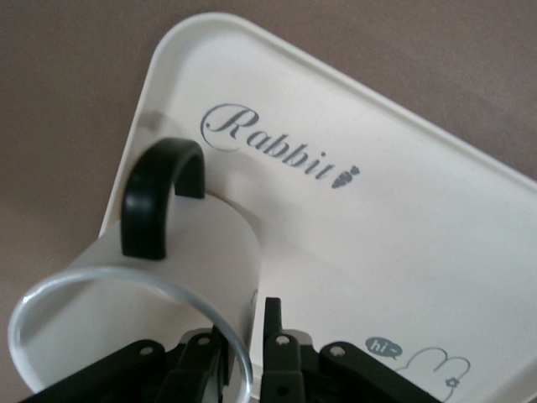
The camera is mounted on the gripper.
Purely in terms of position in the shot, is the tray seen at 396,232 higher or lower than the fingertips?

Higher

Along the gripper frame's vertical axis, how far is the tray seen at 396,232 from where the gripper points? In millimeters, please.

Up: 44 mm

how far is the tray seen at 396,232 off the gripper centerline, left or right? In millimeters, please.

Right: 83 mm

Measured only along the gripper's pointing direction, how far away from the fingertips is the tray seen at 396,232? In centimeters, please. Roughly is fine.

3 cm

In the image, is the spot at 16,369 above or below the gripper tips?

Below

